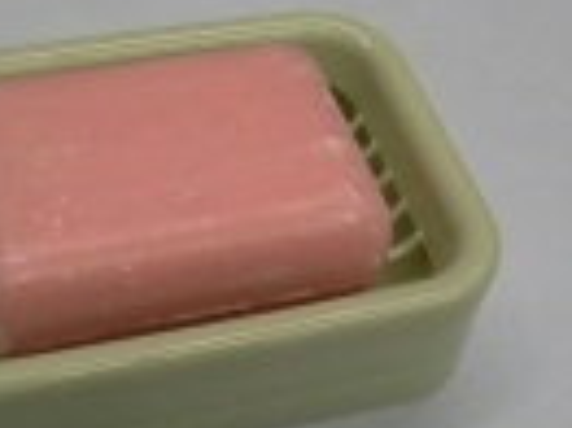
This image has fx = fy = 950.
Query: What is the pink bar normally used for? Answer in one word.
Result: Washing
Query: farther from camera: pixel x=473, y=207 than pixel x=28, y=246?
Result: Yes.
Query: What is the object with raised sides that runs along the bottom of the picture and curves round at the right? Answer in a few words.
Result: A pale green soap dish
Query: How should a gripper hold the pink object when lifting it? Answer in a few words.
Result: Gently but firmly, as it may be slippery
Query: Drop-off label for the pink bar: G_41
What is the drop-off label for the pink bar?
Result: The drop-off label for the pink bar is G_41.
